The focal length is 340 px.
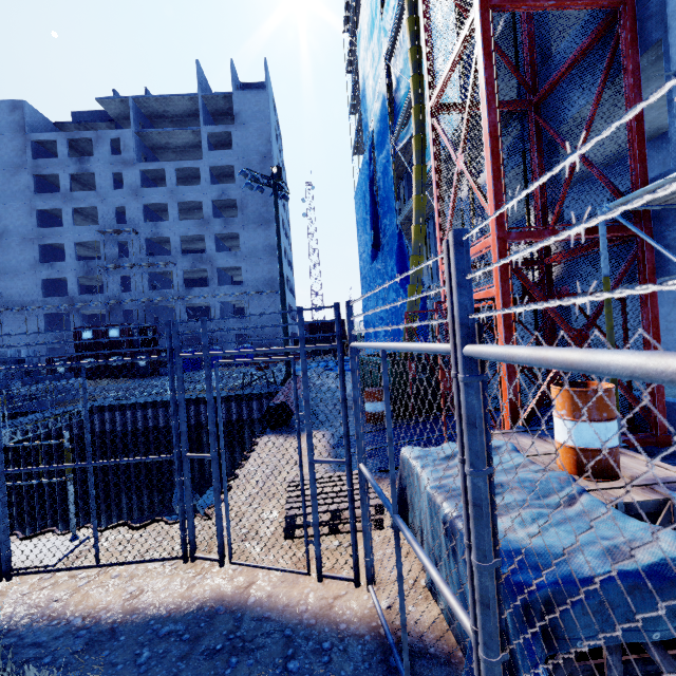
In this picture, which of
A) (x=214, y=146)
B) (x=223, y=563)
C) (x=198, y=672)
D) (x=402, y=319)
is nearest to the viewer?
(x=198, y=672)

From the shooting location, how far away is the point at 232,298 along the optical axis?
40.0 m

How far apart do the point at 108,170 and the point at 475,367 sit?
167ft

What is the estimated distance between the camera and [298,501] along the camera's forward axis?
14.1 feet

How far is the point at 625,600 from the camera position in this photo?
1861 mm

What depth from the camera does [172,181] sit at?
39.7m

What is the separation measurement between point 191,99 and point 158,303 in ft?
81.6

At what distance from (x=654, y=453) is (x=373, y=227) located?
700 inches

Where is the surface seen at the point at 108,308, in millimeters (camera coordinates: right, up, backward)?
(-25552, 3231, -37594)

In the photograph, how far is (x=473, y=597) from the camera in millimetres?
1264

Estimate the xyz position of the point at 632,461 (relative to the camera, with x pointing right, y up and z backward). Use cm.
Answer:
(324, -136, -372)

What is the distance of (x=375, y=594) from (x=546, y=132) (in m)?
10.6

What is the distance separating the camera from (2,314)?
127 feet

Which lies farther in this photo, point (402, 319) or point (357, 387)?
point (402, 319)

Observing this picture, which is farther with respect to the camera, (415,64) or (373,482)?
(415,64)

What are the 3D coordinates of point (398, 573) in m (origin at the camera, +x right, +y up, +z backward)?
(0.40, -1.54, -2.21)

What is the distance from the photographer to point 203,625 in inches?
115

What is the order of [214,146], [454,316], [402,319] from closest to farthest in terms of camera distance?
[454,316]
[402,319]
[214,146]

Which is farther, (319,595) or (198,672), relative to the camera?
(319,595)

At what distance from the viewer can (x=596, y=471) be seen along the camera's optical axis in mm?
3307

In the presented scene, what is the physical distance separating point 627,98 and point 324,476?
26.7ft

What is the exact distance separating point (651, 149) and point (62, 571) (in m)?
16.1

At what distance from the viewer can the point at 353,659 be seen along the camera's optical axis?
2.52 meters
